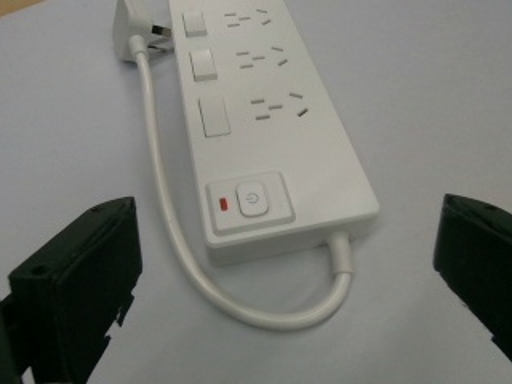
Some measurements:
is the round power button thinner than 30 mm across
(Y/N) Answer: Y.
Which one is deeper in the image, the white plug or the small red indicator? Answer: The white plug.
Next, the distance between the small red indicator located at (223,207) and the white plug located at (132,28). Roughly is fine. Answer: Approximately 148 mm.
what depth is the round power button at
Roughly is fine. Answer: Approximately 164 mm.
